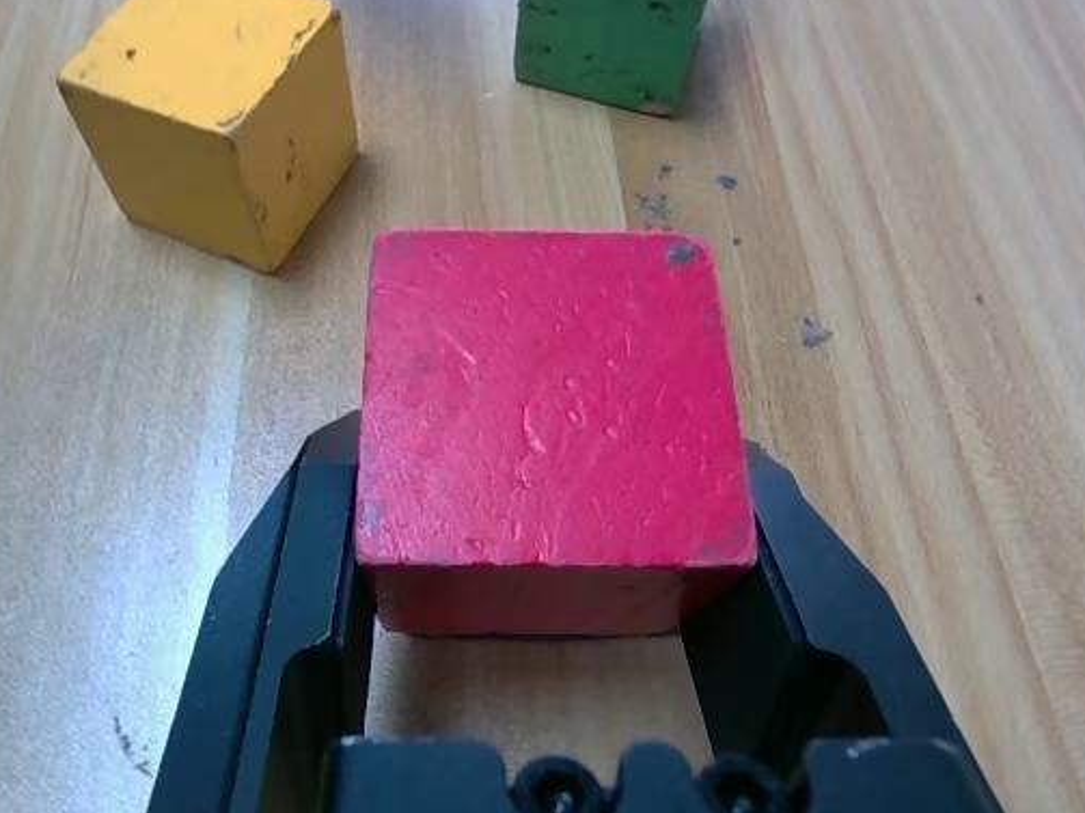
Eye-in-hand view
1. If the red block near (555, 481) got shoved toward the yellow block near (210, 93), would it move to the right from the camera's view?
no
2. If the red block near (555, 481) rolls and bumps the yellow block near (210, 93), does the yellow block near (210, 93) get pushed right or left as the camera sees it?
left
